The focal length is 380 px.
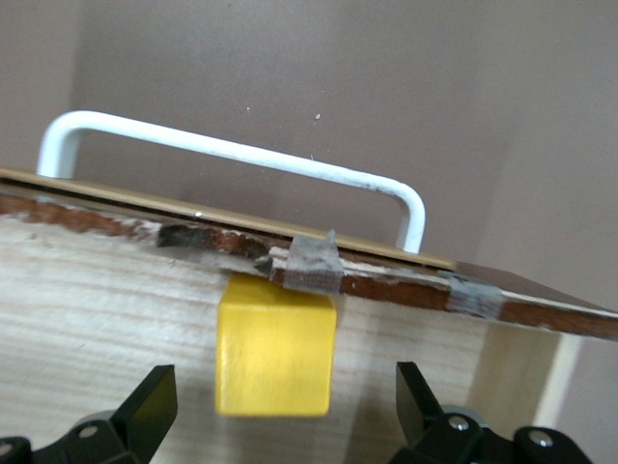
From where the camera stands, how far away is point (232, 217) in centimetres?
14.7

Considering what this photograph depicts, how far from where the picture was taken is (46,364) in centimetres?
18.9

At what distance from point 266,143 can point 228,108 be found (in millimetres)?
39

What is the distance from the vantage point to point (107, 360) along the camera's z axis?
0.624ft

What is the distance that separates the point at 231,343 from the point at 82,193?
7.8cm

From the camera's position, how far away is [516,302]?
132 mm

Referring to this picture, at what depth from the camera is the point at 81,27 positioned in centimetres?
27.1

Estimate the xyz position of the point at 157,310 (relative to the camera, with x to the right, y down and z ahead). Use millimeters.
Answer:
(-77, 39, 187)

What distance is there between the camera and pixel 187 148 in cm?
15.2

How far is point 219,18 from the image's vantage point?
0.276 meters

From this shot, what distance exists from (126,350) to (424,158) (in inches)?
9.95

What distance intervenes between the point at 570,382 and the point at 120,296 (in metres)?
0.393

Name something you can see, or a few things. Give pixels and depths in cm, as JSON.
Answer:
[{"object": "pale wood floor", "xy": [96, 309], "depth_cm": 18.5}]

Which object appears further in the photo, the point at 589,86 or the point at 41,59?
the point at 589,86

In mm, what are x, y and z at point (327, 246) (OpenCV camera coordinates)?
(6, 4, 133)

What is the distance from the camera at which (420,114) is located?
0.986 feet

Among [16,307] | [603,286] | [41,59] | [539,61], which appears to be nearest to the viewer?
[16,307]

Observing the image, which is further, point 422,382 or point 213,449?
point 213,449
